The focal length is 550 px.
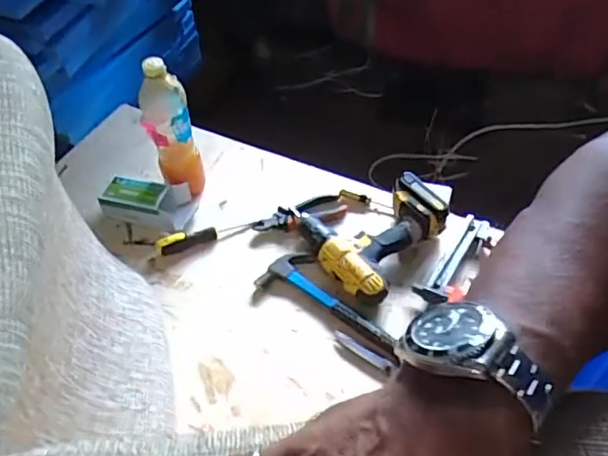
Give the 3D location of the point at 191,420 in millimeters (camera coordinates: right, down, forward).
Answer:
(-158, 272, 779)

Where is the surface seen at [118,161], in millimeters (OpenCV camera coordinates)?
(-372, -132, 1109)

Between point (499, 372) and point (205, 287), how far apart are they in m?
0.740

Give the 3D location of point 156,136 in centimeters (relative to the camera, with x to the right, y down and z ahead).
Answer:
(-24.6, -15.3, 92.0)

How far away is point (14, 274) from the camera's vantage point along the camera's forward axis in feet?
1.241

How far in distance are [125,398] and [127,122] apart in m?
0.680

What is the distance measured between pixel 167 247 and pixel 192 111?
1.012m

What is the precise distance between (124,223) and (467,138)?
114.9 centimetres

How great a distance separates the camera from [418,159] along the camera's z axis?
1.700m

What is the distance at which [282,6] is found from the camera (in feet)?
5.324

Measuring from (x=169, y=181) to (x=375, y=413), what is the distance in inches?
32.90

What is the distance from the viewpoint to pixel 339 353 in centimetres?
82.6

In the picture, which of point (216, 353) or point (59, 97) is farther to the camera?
point (59, 97)

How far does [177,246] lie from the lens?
94.9 centimetres

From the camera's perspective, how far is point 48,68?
96.5 centimetres

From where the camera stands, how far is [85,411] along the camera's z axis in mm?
616

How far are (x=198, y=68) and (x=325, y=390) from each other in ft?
3.932

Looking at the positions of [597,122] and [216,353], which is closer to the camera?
[216,353]

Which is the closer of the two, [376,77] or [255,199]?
[255,199]

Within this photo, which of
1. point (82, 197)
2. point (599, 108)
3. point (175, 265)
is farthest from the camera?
point (599, 108)

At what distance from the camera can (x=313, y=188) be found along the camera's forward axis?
1.026 m

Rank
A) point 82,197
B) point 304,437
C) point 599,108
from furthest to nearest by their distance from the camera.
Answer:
point 599,108, point 82,197, point 304,437

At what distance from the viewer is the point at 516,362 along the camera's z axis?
0.226m
